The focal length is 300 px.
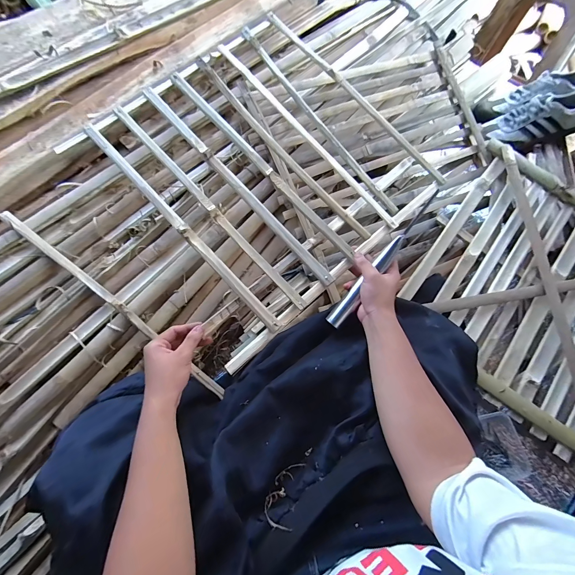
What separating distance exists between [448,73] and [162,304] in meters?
0.840

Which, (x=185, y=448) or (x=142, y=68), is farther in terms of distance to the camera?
(x=142, y=68)

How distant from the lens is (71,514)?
1.163 ft

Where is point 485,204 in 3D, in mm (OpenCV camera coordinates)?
(450, -186, 662)

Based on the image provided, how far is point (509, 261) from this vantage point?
61.0cm

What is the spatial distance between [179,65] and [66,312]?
1.820 ft

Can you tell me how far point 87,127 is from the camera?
588 millimetres

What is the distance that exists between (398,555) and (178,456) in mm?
272

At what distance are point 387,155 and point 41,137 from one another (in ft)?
2.342

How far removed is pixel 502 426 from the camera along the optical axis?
1.824 ft

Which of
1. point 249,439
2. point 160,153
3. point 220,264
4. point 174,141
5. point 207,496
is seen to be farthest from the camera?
point 174,141

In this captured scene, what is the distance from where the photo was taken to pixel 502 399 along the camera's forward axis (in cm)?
53.4

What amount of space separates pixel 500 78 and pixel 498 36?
2.191ft

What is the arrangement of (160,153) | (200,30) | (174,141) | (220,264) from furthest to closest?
1. (200,30)
2. (174,141)
3. (160,153)
4. (220,264)

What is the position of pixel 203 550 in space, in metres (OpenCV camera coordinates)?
(-0.092, 0.294, 0.326)

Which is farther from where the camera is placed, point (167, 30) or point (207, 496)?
point (167, 30)

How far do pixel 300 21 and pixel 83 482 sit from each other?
0.969 m

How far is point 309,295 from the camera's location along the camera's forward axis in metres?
0.475

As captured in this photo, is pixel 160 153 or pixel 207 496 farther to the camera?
pixel 160 153

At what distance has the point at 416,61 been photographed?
2.310 feet

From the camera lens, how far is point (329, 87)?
67.0 centimetres

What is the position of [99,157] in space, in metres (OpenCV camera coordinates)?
(-0.377, -0.262, 0.622)

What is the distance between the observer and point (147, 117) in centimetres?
62.8
